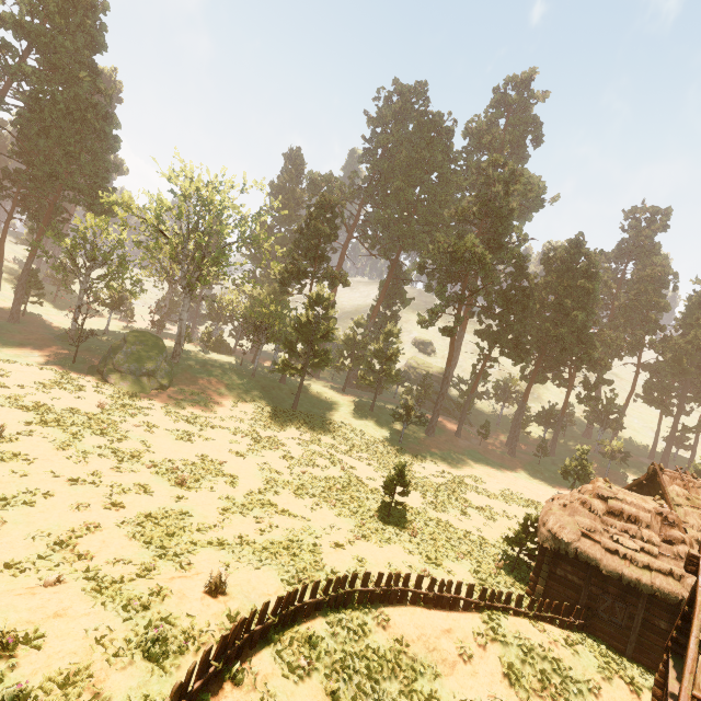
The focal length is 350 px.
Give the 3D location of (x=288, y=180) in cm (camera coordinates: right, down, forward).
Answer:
(-1190, -3274, 6738)

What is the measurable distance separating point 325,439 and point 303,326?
12449mm

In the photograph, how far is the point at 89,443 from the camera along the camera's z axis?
19.7 m

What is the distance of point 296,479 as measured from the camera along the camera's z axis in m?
23.6

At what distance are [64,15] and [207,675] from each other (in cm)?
5585

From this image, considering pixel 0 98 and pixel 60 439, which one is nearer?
pixel 60 439

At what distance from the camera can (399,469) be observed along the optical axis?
851 inches

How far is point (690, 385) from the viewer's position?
56.0 meters

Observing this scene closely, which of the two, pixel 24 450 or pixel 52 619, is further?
pixel 24 450

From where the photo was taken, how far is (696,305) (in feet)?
174

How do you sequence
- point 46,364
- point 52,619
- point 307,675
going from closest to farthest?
point 52,619
point 307,675
point 46,364

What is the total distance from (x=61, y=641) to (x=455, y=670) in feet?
41.4

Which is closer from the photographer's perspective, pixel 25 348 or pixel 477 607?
pixel 477 607

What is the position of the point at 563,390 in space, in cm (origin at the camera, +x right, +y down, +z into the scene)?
(4859, 912, 7994)

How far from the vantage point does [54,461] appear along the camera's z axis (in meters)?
16.9

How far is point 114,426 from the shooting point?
22562 millimetres

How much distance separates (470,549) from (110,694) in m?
18.4

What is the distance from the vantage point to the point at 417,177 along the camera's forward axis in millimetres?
54719

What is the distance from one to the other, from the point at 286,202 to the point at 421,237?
28320 millimetres

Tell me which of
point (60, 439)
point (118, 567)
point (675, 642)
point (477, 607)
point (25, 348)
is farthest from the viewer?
point (25, 348)

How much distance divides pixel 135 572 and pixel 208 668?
454cm

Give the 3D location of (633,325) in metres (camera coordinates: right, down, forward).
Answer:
(44.35, -3.86, 54.91)

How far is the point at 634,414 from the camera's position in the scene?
7606 centimetres
